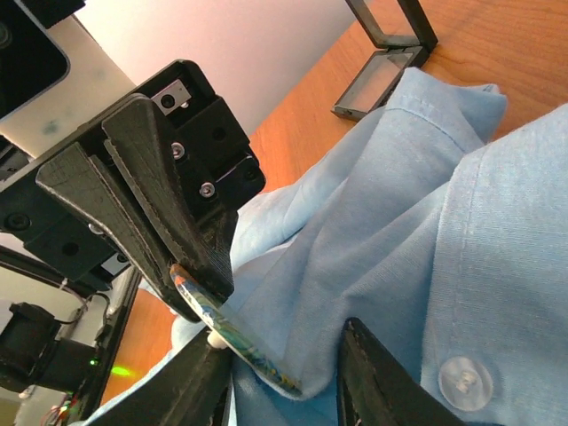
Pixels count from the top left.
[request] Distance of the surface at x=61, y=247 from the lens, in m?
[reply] 0.148 m
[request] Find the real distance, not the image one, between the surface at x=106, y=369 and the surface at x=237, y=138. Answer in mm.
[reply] 440 mm
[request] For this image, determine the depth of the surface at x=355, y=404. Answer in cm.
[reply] 7.4 cm
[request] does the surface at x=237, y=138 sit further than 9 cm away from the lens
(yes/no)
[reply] yes
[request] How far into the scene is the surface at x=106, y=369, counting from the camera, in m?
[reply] 0.463 m
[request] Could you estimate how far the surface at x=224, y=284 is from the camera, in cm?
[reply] 9.5 cm
